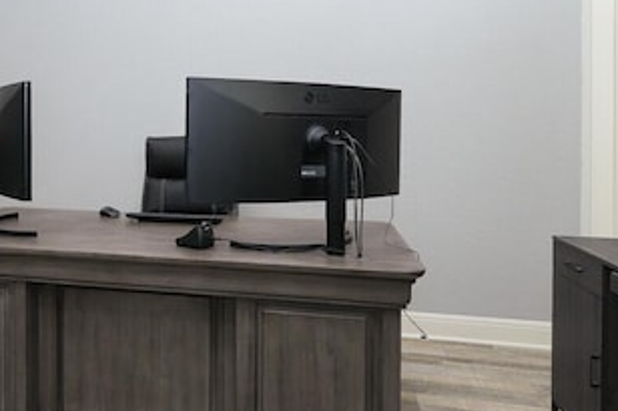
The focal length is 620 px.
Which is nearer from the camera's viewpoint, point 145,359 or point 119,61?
point 145,359

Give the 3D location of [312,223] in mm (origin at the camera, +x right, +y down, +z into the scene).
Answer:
(-2, 63, 2436)

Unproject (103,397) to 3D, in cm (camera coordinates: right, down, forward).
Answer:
(-68, 63, 202)

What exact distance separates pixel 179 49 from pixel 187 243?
1975 mm

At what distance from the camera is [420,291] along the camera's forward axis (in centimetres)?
370

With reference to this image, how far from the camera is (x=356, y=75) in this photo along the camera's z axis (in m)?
3.54

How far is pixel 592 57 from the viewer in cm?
340

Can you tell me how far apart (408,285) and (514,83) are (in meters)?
2.08

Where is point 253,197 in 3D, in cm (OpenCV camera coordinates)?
(-17, -3, 186)

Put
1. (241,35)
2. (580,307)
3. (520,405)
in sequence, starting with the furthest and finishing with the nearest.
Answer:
1. (241,35)
2. (520,405)
3. (580,307)

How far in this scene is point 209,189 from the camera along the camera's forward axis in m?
1.80

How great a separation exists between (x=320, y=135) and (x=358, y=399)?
76cm

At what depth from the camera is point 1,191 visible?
2.00 m

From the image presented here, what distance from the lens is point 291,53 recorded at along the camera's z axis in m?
3.54

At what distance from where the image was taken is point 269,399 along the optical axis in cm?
188

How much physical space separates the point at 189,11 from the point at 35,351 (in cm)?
230

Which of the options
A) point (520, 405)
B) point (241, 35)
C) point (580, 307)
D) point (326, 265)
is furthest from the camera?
point (241, 35)

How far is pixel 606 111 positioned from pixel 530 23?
0.57 metres

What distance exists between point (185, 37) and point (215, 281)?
2.17 m

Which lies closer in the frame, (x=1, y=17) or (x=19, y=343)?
(x=19, y=343)

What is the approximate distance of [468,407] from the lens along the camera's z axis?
2.88 m

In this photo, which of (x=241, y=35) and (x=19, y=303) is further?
(x=241, y=35)

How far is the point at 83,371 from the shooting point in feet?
6.59
